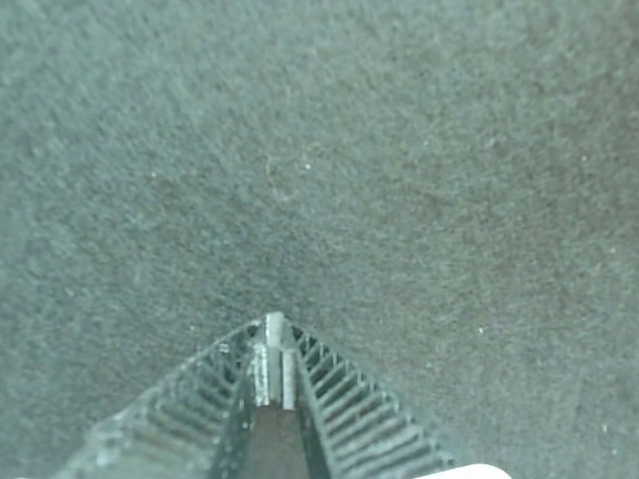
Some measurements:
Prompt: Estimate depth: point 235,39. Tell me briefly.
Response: It's roughly 4.6 in from the lens.

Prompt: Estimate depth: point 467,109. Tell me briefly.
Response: It's roughly 4.6 in from the lens.

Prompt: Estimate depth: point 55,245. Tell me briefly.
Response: It's roughly 4.8 in from the lens.

